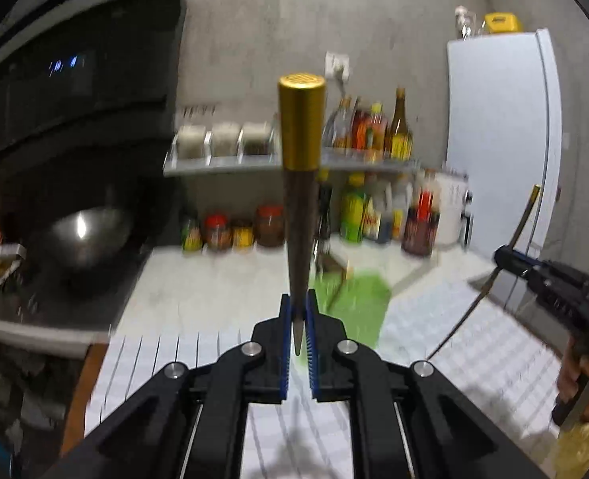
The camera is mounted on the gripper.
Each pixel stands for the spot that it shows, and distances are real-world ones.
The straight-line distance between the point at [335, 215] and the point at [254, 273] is 14.9 in.
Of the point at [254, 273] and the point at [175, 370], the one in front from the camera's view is the point at [175, 370].
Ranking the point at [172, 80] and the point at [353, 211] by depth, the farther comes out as the point at [353, 211].
